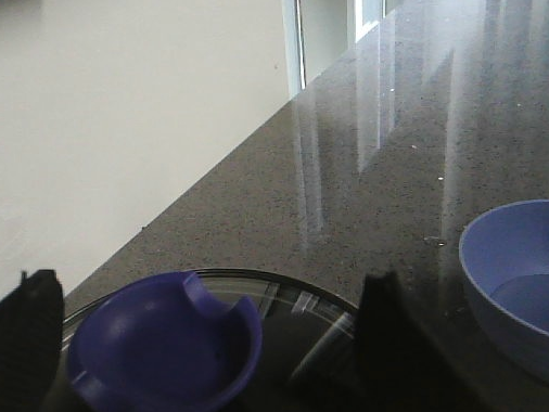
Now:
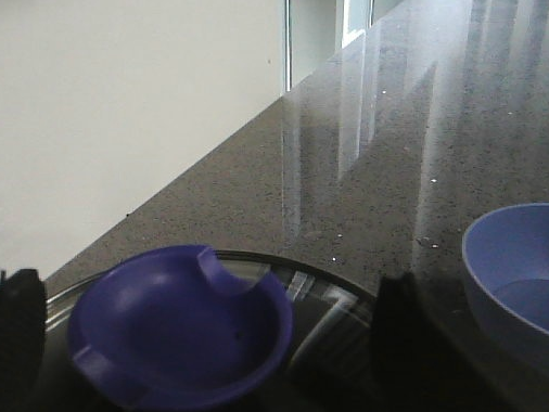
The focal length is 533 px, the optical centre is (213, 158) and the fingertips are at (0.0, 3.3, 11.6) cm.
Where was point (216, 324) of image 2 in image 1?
[199, 345]
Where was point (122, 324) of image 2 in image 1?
[115, 349]
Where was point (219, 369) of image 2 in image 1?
[199, 385]
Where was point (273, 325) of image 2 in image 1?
[246, 345]
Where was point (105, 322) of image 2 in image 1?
[101, 348]
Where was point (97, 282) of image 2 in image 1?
[94, 311]
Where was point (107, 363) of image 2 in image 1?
[101, 386]
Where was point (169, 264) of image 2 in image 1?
[158, 291]
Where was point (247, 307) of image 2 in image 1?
[226, 328]
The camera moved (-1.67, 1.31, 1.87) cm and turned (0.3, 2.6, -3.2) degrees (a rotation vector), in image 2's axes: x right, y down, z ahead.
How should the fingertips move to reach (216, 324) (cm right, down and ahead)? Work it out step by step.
In image 1: (199, 345)
Lens distortion: small
With the camera's turn undone = (199, 345) rotated by (-0.3, -2.6, 3.2) degrees = (164, 347)
Disparity in x = 164 - 216 = -52 px
Pixels from centre = 164 - 213 = -49 px
Depth = (focal length * move right - pixels from centre * move ahead) / disparity = (533 * (-1.67) - (-49) * 1.87) / (-52) = (-890.11 - (-91.63)) / (-52) = -798.48 / (-52) = 15.4 cm
Right of the camera = (x - centre x) * depth / focal length = (216 - 213) * 15.4 / 533 = 0.1 cm
Down from the camera = (y - centre y) * depth / focal length = (324 - 158) * 15.4 / 533 = 4.8 cm
From the fingertips = (right, down, depth) - fingertips = (0.1, 4.8, 15.4) - (0.0, 3.3, 11.6) = (0.1, 1.5, 3.8) cm
If I closed now, would that point be between the fingertips? no
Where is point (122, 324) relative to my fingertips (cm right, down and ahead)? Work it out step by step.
In image 1: (115, 349)
Lens distortion: small
With the camera's turn undone = (115, 349) rotated by (-0.3, -2.6, 3.2) degrees = (79, 348)
Disparity in x = 79 - 122 = -43 px
Pixels from centre = 79 - 213 = -134 px
Depth = (focal length * move right - pixels from centre * move ahead) / disparity = (533 * (-1.67) - (-134) * 1.87) / (-43) = (-890.11 - (-250.58)) / (-43) = -639.53 / (-43) = 14.9 cm
Right of the camera = (x - centre x) * depth / focal length = (122 - 213) * 14.9 / 533 = -2.5 cm
Down from the camera = (y - centre y) * depth / focal length = (324 - 158) * 14.9 / 533 = 4.6 cm
From the fingertips = (right, down, depth) - fingertips = (-2.5, 4.6, 14.9) - (0.0, 3.3, 11.6) = (-2.5, 1.3, 3.3) cm
If I closed now, would that point be between the fingertips? no
